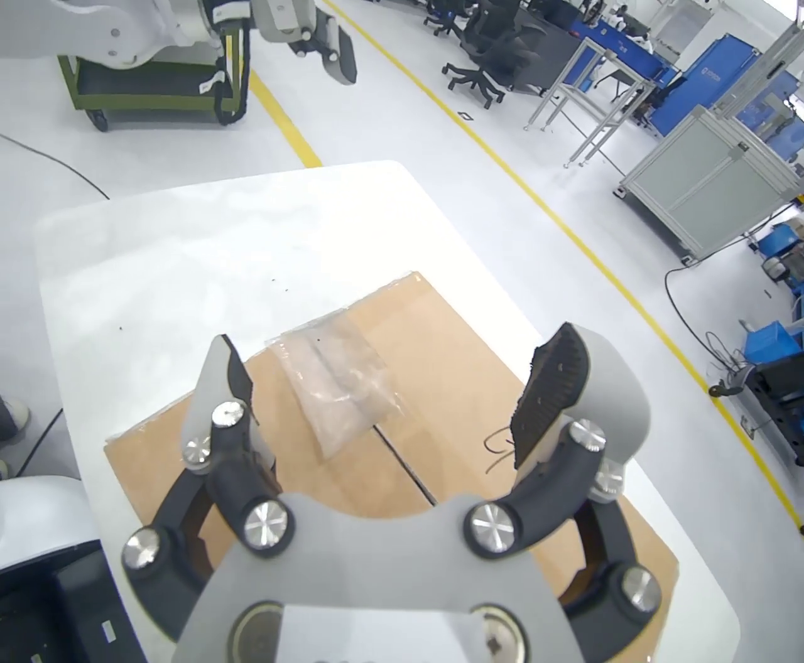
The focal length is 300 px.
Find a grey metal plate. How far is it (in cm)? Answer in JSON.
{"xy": [417, 562], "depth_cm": 5.4}
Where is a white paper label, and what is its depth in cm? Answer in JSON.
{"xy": [353, 636], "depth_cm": 4.4}
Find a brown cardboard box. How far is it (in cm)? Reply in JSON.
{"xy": [456, 392], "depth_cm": 21.7}
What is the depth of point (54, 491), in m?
0.446
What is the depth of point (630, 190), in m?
2.593
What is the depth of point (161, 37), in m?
0.238
